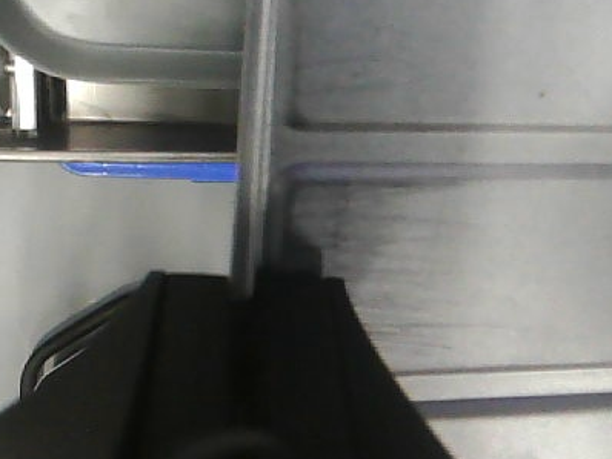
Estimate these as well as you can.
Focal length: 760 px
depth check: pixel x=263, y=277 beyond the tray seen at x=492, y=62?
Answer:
no
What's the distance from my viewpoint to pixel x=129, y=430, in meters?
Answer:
0.076
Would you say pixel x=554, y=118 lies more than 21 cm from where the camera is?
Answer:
no
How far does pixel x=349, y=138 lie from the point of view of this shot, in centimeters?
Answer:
13.5
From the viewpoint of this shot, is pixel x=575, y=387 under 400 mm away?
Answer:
yes
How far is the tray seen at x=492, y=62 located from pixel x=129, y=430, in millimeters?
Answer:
94
